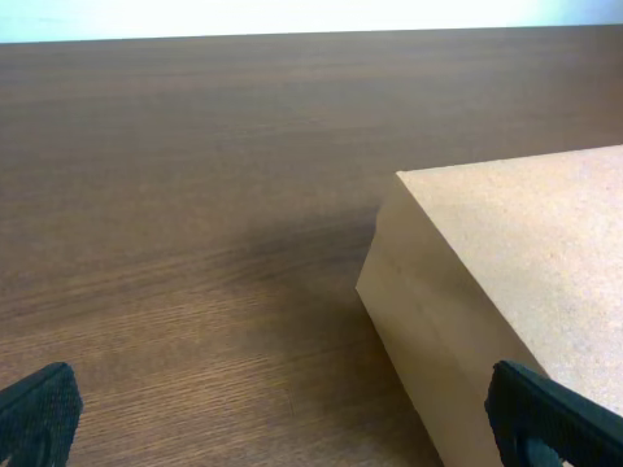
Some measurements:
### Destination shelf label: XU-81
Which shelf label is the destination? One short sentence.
The destination shelf label is XU-81.

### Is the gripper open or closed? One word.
Open

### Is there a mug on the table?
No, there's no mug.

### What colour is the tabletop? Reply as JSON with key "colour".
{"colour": "brown"}

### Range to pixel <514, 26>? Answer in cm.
73.7 cm.

